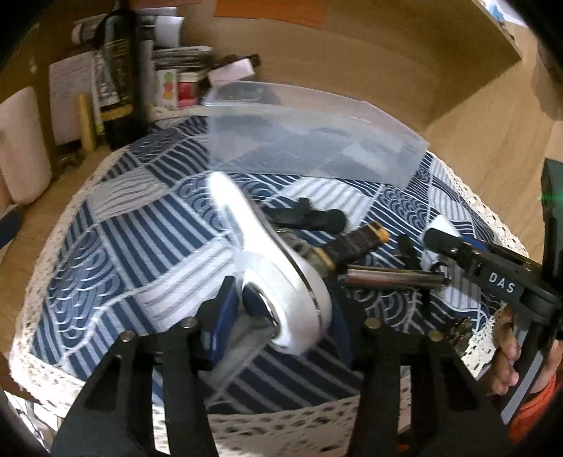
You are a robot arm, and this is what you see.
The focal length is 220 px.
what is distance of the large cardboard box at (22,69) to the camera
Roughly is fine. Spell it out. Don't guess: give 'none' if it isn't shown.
none
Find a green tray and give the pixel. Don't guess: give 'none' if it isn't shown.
none
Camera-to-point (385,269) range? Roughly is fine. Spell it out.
one hundred thirty-nine millimetres
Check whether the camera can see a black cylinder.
yep
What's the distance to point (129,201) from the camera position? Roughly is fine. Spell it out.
one hundred fifty-seven millimetres
